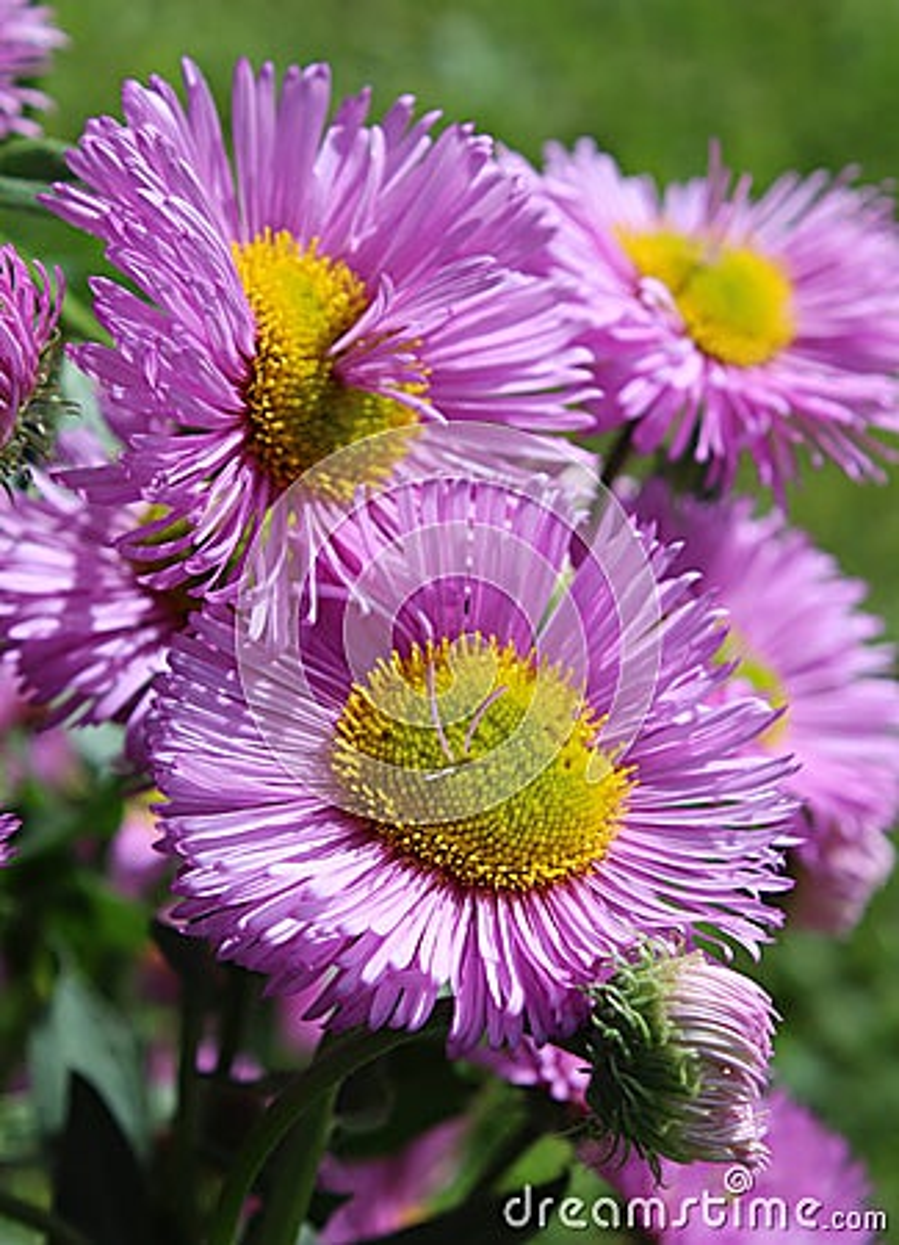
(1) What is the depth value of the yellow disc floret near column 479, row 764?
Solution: Approximately 190 mm
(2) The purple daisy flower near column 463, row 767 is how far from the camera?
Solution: Approximately 190 mm
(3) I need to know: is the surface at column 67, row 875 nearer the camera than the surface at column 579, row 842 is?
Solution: No
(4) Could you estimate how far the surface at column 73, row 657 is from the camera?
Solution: Approximately 205 mm
